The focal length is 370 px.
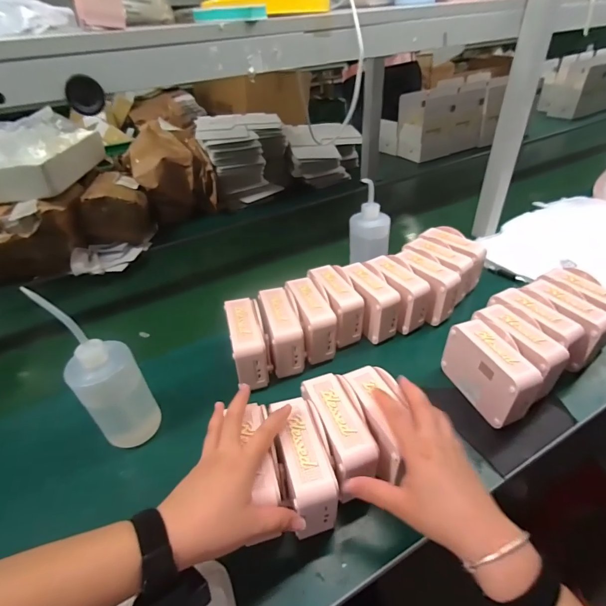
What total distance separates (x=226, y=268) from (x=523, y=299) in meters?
0.792

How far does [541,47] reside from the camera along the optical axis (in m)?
0.646

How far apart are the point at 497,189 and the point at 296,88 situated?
116.2cm

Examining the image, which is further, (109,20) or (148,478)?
(148,478)

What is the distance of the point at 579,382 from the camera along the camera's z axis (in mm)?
578

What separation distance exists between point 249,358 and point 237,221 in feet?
2.160

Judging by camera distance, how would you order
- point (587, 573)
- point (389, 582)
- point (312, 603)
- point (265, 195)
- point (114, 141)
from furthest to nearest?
point (114, 141) → point (265, 195) → point (587, 573) → point (389, 582) → point (312, 603)

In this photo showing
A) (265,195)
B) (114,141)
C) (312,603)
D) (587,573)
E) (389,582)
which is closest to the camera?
(312,603)

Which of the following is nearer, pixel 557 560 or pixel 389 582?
pixel 389 582

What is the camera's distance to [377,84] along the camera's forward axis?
1005 mm

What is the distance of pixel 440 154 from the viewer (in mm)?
1291

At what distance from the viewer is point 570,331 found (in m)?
0.508

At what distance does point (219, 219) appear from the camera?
1.068 m

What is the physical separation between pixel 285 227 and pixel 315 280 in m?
0.592

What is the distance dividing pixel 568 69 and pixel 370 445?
2.032m

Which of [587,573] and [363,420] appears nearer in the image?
[363,420]

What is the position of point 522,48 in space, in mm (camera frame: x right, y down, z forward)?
(388, -450, 659)

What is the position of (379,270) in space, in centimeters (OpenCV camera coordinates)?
(13.2, -5.6, 64.0)

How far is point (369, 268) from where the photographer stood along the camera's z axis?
650 mm

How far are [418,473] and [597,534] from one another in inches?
27.64

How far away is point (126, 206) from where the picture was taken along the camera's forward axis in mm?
898

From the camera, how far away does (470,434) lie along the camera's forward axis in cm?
51.2

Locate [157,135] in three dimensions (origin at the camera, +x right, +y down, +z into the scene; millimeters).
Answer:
(-404, -466, 1036)
